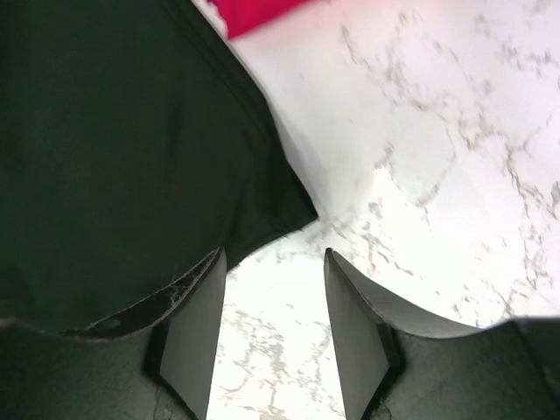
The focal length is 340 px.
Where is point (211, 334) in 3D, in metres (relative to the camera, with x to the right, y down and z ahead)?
(-0.023, 0.042, 0.115)

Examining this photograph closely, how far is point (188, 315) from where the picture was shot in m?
0.087

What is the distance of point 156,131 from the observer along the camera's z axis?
0.712ft

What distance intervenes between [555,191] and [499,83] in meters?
0.066

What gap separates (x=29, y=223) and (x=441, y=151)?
0.279m

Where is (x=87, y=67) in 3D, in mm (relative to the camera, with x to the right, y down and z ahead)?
(-123, -92, 218)

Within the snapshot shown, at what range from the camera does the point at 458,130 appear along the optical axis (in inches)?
7.37

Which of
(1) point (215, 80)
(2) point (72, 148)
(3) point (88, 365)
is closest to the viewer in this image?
(3) point (88, 365)

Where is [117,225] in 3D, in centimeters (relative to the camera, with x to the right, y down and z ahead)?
(-10.9, 1.0, 23.0)

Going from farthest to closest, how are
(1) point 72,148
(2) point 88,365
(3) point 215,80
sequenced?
1. (1) point 72,148
2. (3) point 215,80
3. (2) point 88,365

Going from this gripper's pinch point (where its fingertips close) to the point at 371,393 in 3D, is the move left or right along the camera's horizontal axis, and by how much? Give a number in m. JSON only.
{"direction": "right", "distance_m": 0.022}

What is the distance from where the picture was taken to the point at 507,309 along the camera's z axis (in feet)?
0.647

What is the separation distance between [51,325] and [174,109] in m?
0.184

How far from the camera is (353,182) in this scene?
20.2 cm

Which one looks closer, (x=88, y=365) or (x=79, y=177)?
(x=88, y=365)

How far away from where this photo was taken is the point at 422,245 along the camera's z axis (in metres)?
0.200

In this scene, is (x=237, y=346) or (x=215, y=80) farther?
(x=237, y=346)

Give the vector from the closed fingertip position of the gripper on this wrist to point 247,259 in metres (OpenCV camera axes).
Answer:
(-0.018, 0.011, 0.071)

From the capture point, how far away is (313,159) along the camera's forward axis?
0.203 m

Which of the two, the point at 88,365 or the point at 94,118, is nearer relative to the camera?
the point at 88,365

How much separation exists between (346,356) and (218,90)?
0.544 feet

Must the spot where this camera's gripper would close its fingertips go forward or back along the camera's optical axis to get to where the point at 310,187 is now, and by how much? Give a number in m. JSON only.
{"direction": "forward", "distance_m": 0.057}

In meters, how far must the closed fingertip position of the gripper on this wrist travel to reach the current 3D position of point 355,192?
0.078

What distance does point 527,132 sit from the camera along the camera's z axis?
0.182 m

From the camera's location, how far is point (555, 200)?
184 mm

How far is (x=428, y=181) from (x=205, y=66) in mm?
148
